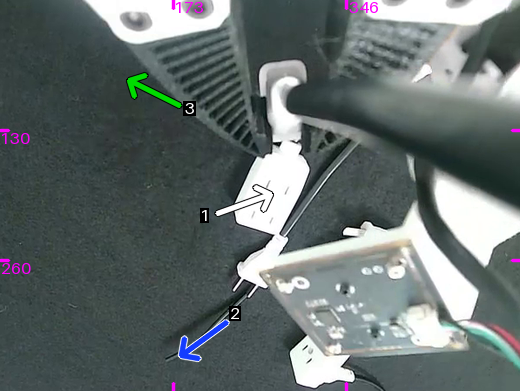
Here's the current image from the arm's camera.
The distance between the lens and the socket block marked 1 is 228 millimeters.
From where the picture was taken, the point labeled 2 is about 316 millimeters away.
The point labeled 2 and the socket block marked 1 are 170 millimeters apart.
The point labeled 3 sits 209 millimeters from the camera.
